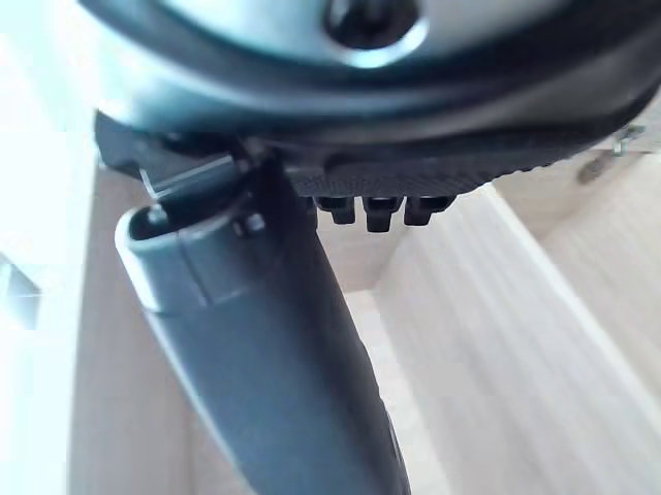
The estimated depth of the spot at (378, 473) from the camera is 7.2 cm.
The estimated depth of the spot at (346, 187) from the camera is 7.1 cm.
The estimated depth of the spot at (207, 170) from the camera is 4.6 cm.
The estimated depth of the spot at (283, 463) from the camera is 6.4 cm.
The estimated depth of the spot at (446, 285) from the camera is 44.6 cm.
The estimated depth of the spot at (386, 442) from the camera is 7.3 cm.
